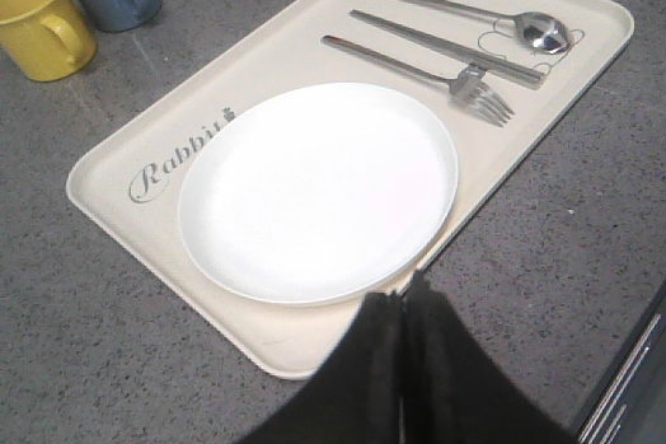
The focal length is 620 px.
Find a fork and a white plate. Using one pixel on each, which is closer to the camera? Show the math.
Fork: pixel (470, 92), depth ≈ 46.3 cm
White plate: pixel (323, 190), depth ≈ 41.9 cm
Comparison: 41.9 < 46.3
Closer to the camera: white plate
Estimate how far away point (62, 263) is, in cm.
41.8
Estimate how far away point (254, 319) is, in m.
0.366
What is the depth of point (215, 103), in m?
0.497
